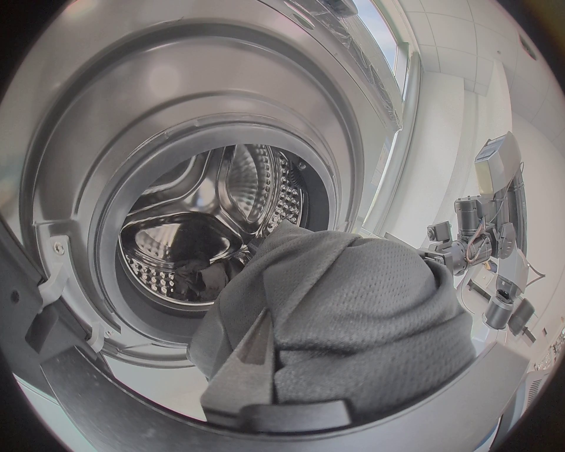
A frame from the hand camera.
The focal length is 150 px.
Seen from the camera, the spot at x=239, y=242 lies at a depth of 52.3 centimetres.
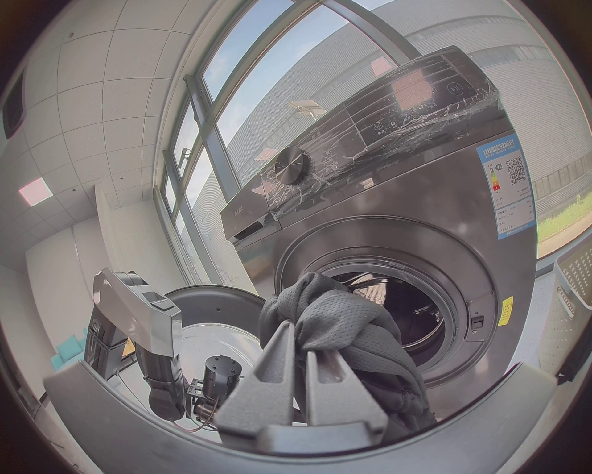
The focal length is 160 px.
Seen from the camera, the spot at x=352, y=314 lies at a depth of 7.7 centimetres.
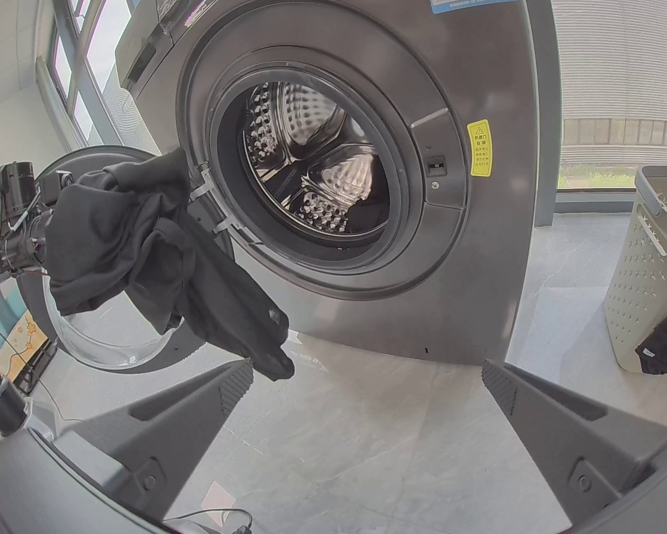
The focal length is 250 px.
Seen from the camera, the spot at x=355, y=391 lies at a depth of 54.6 centimetres.
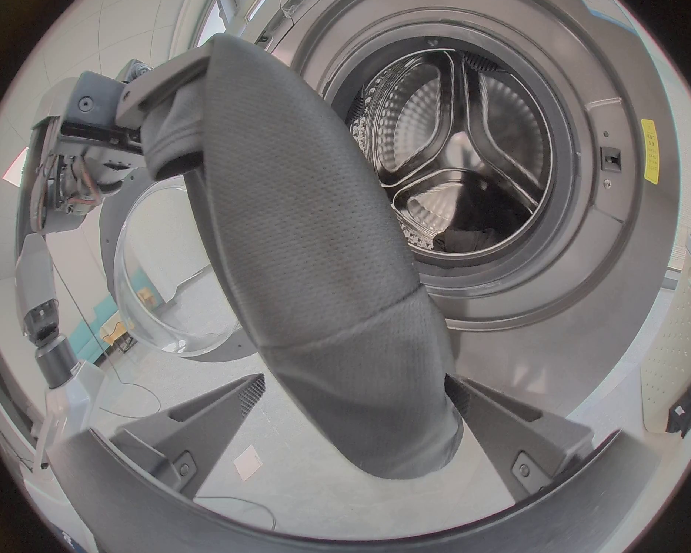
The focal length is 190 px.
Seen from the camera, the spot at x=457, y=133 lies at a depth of 31.8 centimetres.
